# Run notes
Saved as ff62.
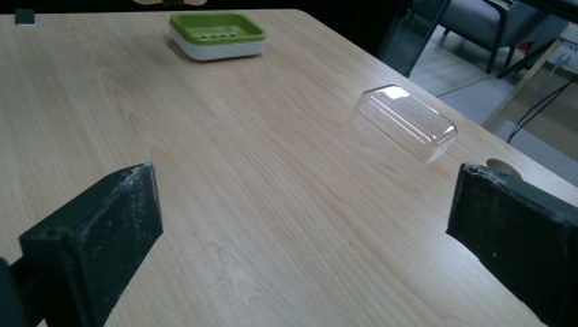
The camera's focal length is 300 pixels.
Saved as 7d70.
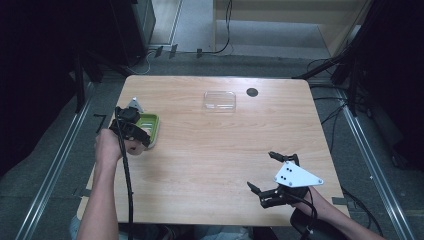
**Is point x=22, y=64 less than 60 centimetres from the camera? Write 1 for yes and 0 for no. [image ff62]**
1

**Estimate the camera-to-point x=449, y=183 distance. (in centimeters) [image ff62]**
around 36.6 centimetres

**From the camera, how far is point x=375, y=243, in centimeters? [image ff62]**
around 27.5 centimetres

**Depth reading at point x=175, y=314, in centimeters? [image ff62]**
around 19.6 centimetres

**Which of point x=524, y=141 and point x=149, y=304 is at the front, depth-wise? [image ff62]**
point x=149, y=304

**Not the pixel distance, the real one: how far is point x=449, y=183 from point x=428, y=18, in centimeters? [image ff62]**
around 160.6 centimetres

